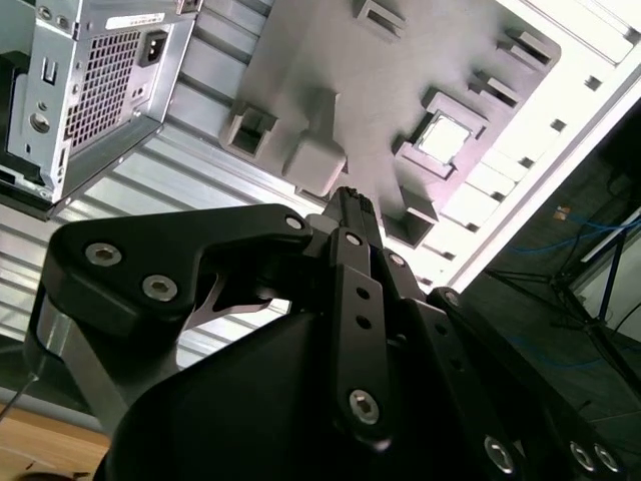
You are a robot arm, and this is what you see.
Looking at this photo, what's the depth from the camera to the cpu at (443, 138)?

It's about 13.3 inches away.

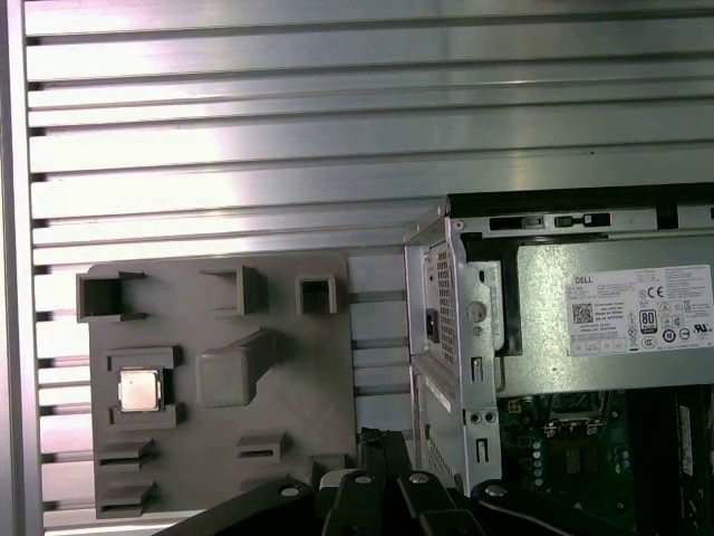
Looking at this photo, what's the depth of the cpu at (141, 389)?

It's about 13.9 inches away.

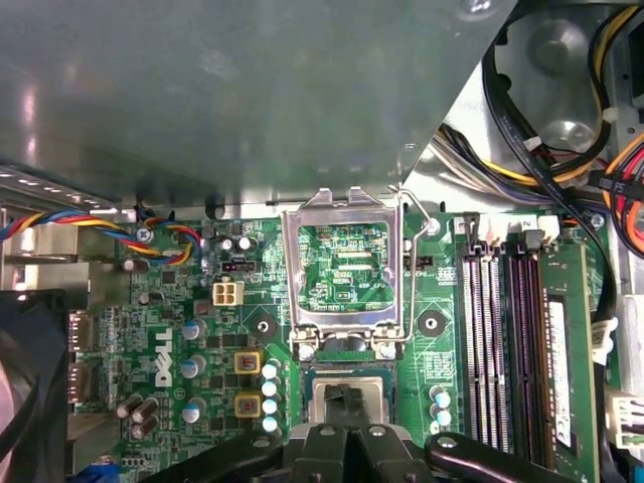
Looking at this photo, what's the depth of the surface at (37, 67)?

It's about 2.7 inches away.

